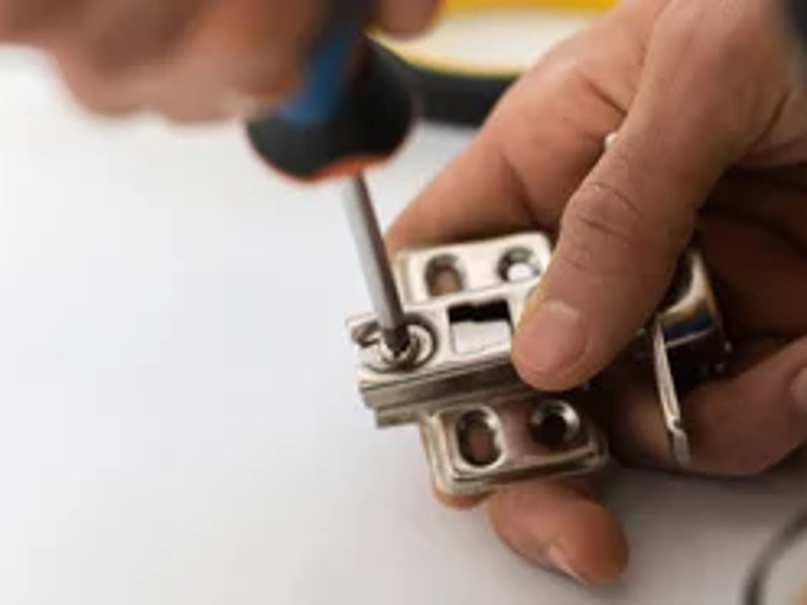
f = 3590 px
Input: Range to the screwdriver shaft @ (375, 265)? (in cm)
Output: I'd say 63.4 cm.
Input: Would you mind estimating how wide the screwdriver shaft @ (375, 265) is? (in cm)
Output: I'd put it at 0.5 cm.
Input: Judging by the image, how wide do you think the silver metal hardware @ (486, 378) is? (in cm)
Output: Approximately 4.5 cm.
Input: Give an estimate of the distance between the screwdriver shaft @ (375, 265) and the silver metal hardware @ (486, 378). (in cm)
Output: Around 4.0 cm.
